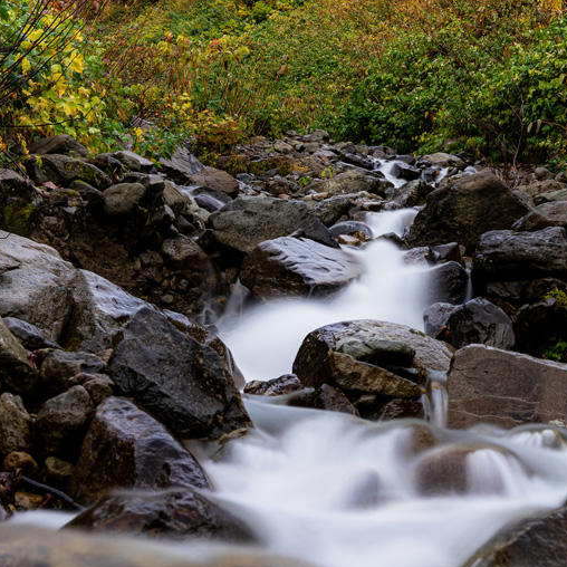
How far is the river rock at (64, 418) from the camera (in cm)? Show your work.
Endpoints: (71, 386), (71, 460)
True span: about 33.5 cm
Apparent span = 460 - 386 = 74 px
Focal length: about 820 px
Distance from the camera = focal length * true span / apparent span = 820 * 33.5 / 74 = 371.2 cm
